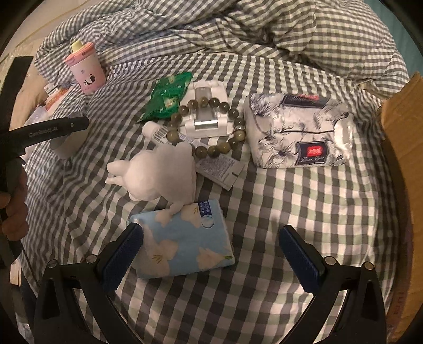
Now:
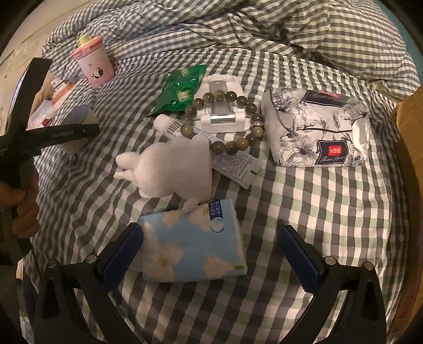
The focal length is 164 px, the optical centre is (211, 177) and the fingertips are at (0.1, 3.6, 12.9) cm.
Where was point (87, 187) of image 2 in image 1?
[81, 191]
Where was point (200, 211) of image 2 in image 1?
[190, 209]
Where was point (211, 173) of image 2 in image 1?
[194, 176]
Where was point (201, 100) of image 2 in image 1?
[186, 107]
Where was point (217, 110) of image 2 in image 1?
[201, 116]
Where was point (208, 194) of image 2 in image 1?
[192, 196]
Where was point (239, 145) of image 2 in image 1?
[221, 149]
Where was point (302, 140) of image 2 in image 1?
[280, 143]
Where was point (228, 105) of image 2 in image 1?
[211, 111]
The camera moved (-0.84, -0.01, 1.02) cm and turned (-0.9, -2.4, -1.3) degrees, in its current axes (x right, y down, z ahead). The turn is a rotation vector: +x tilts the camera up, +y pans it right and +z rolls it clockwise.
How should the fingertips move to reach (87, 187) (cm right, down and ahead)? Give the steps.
Match in image 1: (81, 191)
Lens distortion: too large to triangulate
Depth by eye ≈ 14.7 cm
Right of the camera ≈ -14.1 cm
Down from the camera ≈ 1.1 cm
Offset = (right, down, depth) - fingertips = (-14.1, 1.1, 14.7) - (0.1, 3.6, 12.9) = (-14.2, -2.5, 1.8) cm
Would closing now pinch that exact spot? no
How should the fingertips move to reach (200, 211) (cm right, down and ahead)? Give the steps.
Match in image 1: (190, 209)
Lens distortion: small
Without the rotation = (190, 209) rotated by (0.9, 2.4, 1.3) degrees = (196, 206)
Shift in y = 206 - 211 = -5 px, too small to triangulate
Depth by eye ≈ 11.1 cm
Right of the camera = (x - centre x) · depth / focal length = (200 - 211) · 11.1 / 164 = -0.7 cm
Down from the camera = (y - centre y) · depth / focal length = (211 - 177) · 11.1 / 164 = 2.3 cm
Offset = (right, down, depth) - fingertips = (-0.7, 2.3, 11.1) - (0.1, 3.6, 12.9) = (-0.8, -1.3, -1.8) cm
Would closing now pinch that exact spot? maybe
